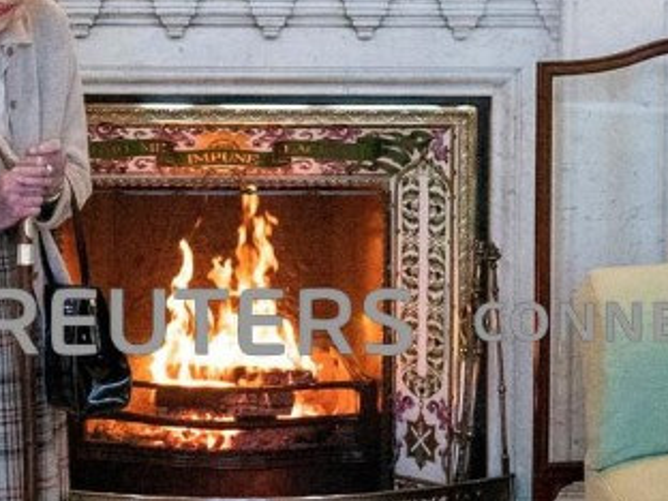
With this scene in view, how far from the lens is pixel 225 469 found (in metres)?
4.74

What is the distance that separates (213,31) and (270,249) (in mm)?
522

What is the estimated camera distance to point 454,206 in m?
4.82

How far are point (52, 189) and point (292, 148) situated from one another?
6.42 ft

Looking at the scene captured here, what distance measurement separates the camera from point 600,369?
3.85 m

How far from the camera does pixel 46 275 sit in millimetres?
3062

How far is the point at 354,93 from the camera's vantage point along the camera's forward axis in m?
4.77

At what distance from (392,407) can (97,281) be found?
728mm

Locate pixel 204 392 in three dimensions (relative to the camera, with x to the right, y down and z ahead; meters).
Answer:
(-0.29, 0.31, 4.83)

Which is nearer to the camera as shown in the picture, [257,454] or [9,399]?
[9,399]

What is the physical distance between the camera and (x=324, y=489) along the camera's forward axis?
15.9 feet

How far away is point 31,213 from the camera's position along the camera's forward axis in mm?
2864

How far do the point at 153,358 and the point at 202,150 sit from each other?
48 centimetres

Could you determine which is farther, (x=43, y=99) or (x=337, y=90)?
(x=337, y=90)

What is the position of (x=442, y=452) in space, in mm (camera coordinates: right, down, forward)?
(238, 447, 4843)

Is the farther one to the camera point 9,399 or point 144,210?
point 144,210

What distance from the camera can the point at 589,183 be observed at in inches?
186

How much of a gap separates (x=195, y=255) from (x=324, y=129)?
41 centimetres

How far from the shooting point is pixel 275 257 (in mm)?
4903

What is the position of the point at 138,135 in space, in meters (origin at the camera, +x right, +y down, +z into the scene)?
(-0.43, -0.25, 4.78)

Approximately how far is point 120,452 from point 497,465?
0.83 metres
